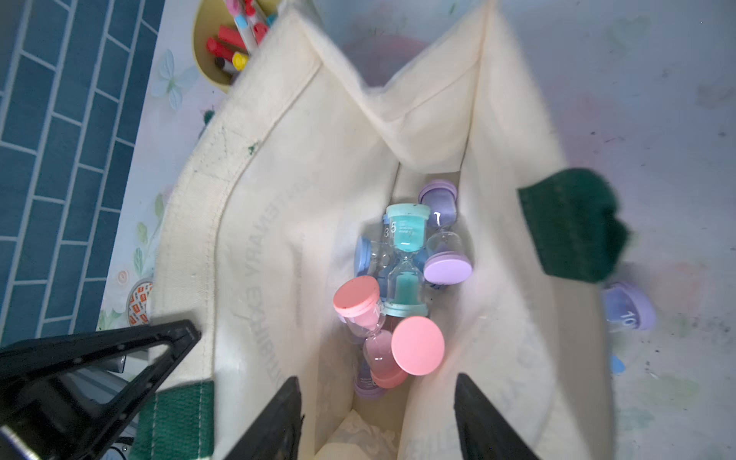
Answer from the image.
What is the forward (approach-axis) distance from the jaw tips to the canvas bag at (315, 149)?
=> around 144 millimeters
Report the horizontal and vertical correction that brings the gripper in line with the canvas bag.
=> left by 43 millimeters, up by 54 millimeters
